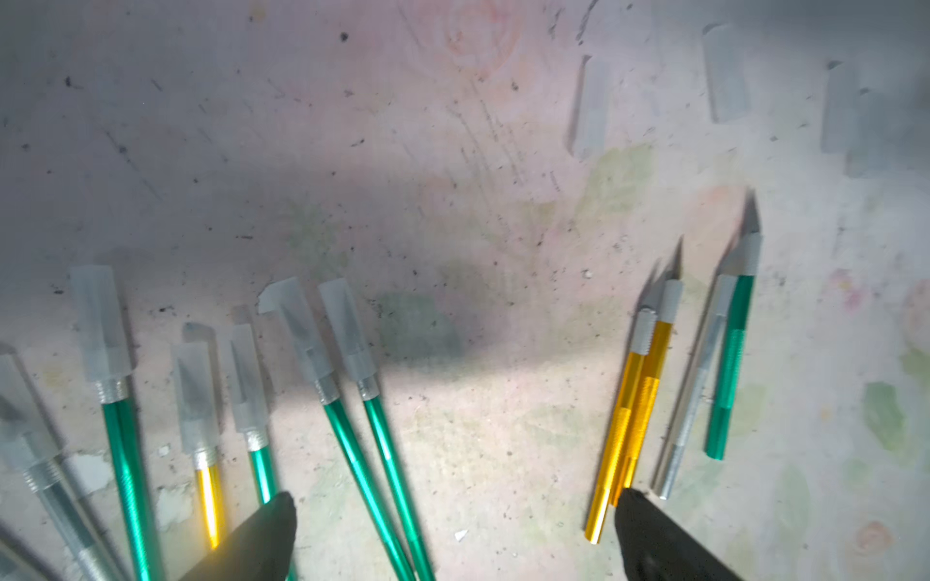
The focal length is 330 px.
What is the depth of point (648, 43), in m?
0.151
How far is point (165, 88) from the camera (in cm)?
12.1
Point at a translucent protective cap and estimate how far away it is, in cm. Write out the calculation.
Location: (101, 335)
Edges: (89, 265), (109, 379)
Apparent size = sqrt((109 - 89)**2 + (379 - 265)**2) = 116 px
True size ~ 4.1 cm
Depth = focal length * true size / apparent size = 330 * 4.1 / 116 = 11.7 cm
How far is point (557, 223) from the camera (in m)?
0.152
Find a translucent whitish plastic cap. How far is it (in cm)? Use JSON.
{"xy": [195, 398], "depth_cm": 13.0}
